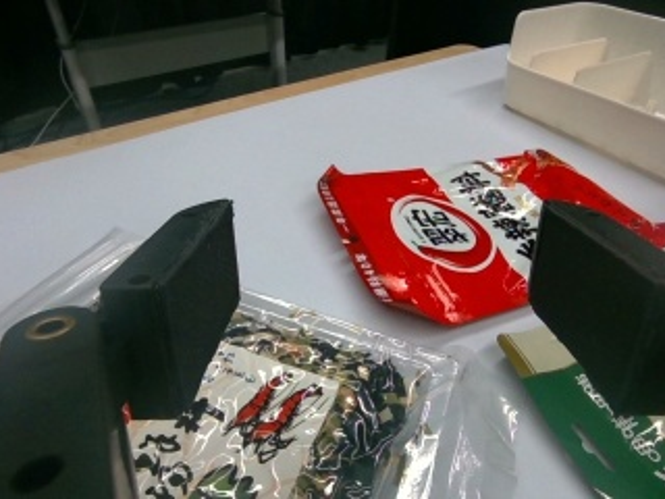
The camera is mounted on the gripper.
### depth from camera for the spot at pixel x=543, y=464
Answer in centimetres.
Its depth is about 19cm.

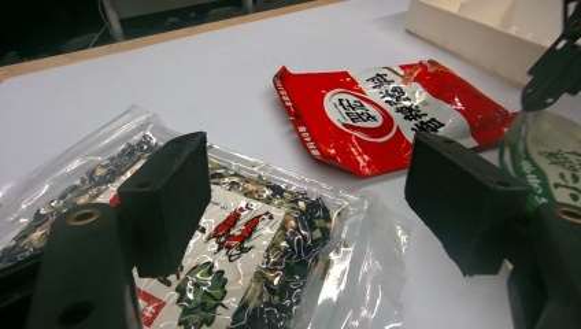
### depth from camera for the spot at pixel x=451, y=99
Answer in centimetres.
Its depth is about 30cm.

